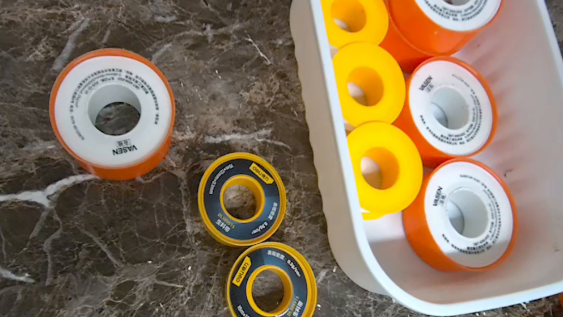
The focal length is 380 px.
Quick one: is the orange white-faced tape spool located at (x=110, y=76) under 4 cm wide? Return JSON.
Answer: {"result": false}
